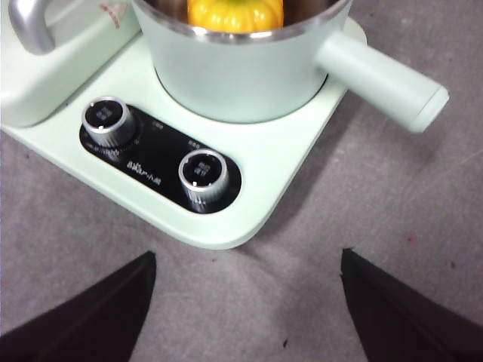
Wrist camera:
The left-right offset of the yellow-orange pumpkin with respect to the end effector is 1 cm to the left.
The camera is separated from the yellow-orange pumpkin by 26 cm.
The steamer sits 14 cm from the gripper's fingertips.
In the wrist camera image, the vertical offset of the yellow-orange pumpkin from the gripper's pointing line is 10 cm up.
